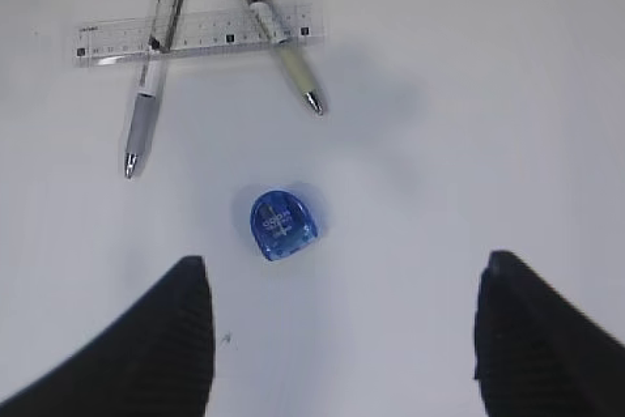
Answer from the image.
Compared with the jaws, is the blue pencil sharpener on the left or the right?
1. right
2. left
2
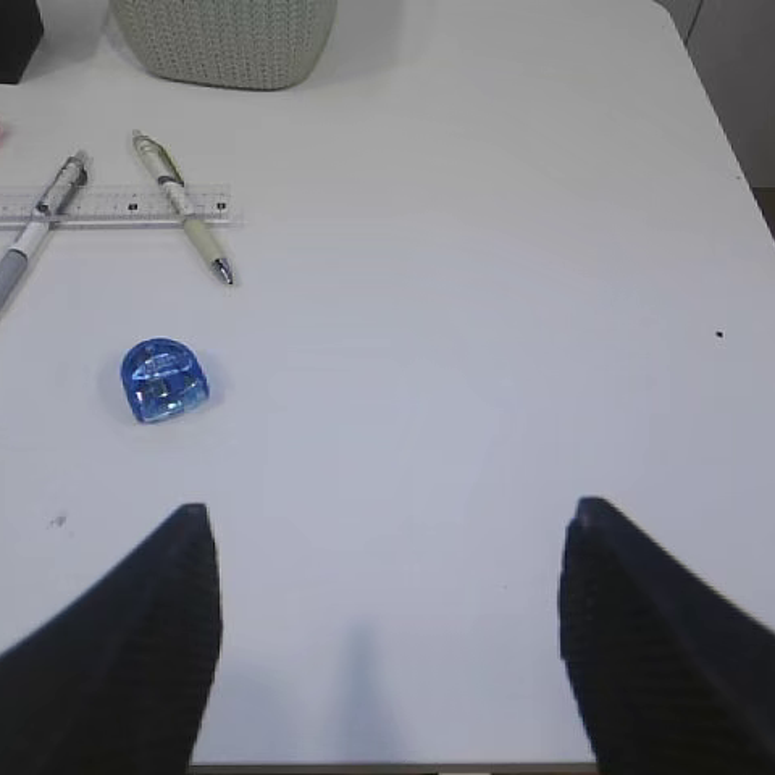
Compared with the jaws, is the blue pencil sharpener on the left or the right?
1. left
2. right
1
